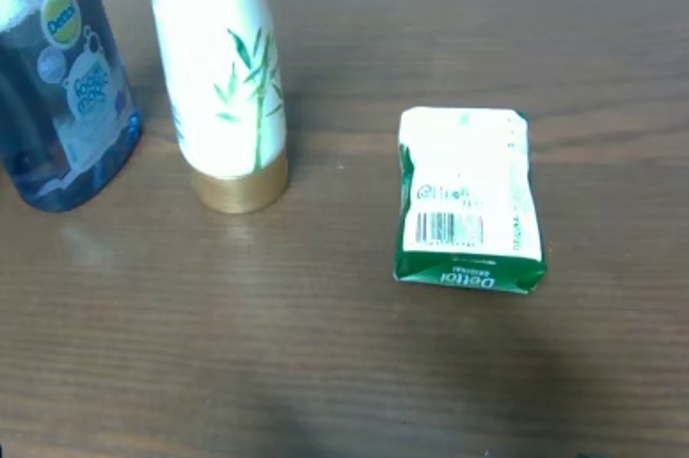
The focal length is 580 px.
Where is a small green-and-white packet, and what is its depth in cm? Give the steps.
Location: (471, 201)
Edge pixels: (402, 198), (533, 202)
Span in pixels = sqrt((533 - 402)**2 + (202 - 198)**2) = 131 px
Actual span ~ 5.2 cm
Depth = focal length * actual span / span in pixels = 580 * 5.2 / 131 = 23.0 cm
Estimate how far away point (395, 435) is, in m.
0.21
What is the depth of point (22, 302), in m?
0.25
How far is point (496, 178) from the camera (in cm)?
23.9
